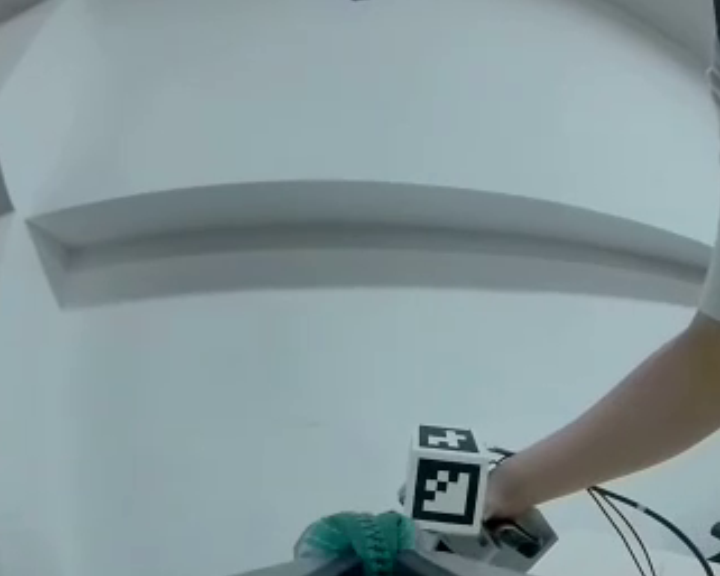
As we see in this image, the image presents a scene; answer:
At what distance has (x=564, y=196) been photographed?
29.52 inches

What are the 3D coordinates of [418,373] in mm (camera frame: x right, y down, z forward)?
(125, 179, 699)

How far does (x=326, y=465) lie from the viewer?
601 mm

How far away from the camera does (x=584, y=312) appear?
834 mm

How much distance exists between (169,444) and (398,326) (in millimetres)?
537

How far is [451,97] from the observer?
0.801 metres

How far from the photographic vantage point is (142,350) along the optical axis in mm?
635

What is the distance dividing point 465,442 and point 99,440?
71.6 cm

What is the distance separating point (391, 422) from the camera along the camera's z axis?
0.651 m

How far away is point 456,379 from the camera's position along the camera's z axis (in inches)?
27.81

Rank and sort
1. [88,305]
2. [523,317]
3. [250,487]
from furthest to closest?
[523,317], [88,305], [250,487]

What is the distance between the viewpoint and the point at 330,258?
0.766m

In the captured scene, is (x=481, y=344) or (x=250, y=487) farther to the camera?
(x=481, y=344)

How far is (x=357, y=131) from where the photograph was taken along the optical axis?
70.9 centimetres

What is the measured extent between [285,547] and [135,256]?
2.319 feet

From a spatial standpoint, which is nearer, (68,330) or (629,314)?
(68,330)

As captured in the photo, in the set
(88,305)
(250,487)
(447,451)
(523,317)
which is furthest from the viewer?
(523,317)

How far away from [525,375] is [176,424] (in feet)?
2.584

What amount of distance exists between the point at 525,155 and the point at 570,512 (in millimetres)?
873

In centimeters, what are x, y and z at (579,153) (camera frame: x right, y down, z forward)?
(56.7, -38.8, 82.1)

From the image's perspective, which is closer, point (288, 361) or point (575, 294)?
point (288, 361)

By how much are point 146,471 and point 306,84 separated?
0.884 metres

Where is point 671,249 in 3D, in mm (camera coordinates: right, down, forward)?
(1043, -199, 932)
